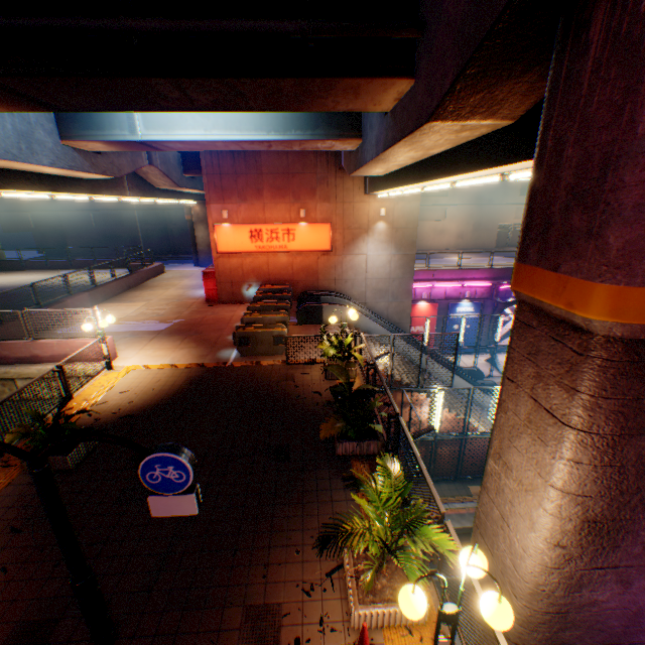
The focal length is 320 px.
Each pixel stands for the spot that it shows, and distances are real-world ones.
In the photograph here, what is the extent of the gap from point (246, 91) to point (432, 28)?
333 centimetres

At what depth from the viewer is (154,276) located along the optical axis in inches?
1097

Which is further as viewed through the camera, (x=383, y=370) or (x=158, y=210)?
(x=158, y=210)

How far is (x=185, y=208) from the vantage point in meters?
30.9

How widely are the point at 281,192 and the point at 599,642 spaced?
62.6 ft

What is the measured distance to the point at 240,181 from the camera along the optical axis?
58.7 ft

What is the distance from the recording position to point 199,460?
25.0 ft

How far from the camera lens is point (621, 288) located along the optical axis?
8.95ft

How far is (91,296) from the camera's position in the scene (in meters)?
19.6

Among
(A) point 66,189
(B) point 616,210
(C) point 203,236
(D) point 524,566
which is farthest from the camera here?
(C) point 203,236

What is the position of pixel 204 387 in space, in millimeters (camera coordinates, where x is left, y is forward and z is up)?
(3927, 10695, -2156)

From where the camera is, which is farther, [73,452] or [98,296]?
[98,296]

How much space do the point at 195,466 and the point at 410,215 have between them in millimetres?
18576

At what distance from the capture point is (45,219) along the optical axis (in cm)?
4075

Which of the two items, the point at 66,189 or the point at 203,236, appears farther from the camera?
the point at 203,236

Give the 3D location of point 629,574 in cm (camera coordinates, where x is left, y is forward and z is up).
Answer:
(-377, 396, -310)

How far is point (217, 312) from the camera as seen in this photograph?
18.3m

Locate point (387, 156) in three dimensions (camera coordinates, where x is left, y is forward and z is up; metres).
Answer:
(-1.72, 8.54, 4.39)

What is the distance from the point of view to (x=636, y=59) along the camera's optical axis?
7.93 ft

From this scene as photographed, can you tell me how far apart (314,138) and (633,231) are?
10.0m

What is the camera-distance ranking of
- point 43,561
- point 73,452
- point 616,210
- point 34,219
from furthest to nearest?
point 34,219, point 73,452, point 43,561, point 616,210

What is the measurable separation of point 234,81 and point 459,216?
144ft

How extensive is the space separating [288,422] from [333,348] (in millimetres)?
3115
